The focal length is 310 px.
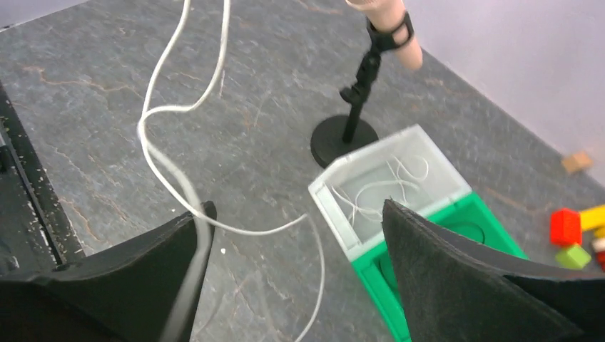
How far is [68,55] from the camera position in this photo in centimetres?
58.2

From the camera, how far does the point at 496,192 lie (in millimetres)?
496

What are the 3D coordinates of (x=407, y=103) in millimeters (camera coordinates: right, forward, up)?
(199, 572, 126)

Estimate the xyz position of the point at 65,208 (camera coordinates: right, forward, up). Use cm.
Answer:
(-34.2, 44.3, -5.4)

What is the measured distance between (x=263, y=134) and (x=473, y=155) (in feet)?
1.18

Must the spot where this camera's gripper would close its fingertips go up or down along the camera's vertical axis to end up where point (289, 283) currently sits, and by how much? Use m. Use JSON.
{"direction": "down", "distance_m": 0.133}

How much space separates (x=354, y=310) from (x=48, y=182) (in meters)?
0.48

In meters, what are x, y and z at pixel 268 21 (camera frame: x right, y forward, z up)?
(-0.070, 0.659, 0.323)

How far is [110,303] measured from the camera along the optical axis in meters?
0.07

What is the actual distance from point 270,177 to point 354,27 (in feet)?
1.32

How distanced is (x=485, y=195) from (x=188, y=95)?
1.741 ft

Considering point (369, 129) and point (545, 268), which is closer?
point (545, 268)

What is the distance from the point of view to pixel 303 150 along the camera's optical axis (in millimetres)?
511

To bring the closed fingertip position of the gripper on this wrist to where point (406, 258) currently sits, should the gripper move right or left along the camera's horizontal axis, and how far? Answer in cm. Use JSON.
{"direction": "right", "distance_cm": 4.2}

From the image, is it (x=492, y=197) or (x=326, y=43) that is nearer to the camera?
(x=492, y=197)

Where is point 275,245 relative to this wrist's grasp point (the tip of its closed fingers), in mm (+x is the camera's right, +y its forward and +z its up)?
(-35, 286, -87)

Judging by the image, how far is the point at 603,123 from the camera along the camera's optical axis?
0.47m

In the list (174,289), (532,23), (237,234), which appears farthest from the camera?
(532,23)

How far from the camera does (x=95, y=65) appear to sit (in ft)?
1.89

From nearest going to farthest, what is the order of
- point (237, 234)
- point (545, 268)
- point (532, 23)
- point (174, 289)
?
1. point (545, 268)
2. point (174, 289)
3. point (237, 234)
4. point (532, 23)

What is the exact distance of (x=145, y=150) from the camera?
0.48 meters

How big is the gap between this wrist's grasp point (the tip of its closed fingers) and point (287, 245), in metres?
0.30

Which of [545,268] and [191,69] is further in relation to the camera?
[191,69]

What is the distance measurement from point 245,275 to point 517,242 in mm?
403

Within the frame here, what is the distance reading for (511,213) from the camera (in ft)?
1.57

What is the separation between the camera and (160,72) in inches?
22.58

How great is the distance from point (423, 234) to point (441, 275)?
16mm
